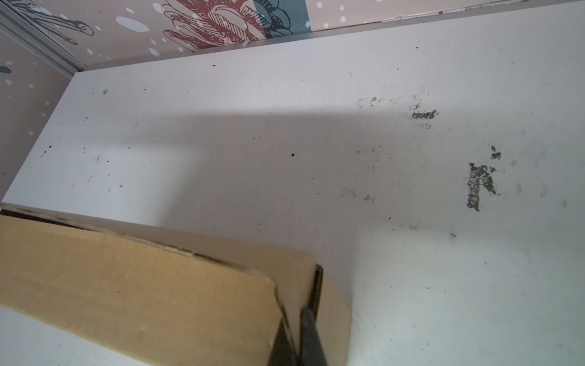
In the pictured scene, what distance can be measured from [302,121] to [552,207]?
27.0cm

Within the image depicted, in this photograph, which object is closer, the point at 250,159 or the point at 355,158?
the point at 355,158

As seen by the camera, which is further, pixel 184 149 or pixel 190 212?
pixel 184 149

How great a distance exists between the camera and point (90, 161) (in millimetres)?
458

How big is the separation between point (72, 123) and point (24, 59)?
0.21 m

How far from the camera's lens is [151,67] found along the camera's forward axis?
50.6 cm

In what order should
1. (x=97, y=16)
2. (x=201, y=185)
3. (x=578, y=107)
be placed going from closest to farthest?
(x=578, y=107) < (x=201, y=185) < (x=97, y=16)

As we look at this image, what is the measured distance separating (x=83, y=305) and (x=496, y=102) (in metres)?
0.38

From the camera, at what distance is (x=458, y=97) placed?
275 mm

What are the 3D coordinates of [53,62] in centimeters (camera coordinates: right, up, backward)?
(-58.9, 27.8, -60.9)

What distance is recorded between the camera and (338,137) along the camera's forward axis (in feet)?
1.01

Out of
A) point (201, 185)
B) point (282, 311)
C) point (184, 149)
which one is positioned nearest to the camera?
point (282, 311)

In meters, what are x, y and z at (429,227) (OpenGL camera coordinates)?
(0.136, -0.041, -0.239)

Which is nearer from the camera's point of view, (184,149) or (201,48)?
(184,149)

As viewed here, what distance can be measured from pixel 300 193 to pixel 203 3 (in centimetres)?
37.1

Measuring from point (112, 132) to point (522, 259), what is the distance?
0.62 meters

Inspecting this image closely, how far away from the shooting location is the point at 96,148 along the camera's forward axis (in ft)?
1.53

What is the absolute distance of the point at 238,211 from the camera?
1.036 ft

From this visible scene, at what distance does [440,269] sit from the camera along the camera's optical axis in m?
0.22

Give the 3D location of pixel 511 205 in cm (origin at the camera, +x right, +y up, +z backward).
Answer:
(20.5, -2.0, -22.2)

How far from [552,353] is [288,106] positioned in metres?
0.35

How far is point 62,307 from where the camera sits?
12.8 cm

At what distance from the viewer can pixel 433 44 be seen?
0.31 meters
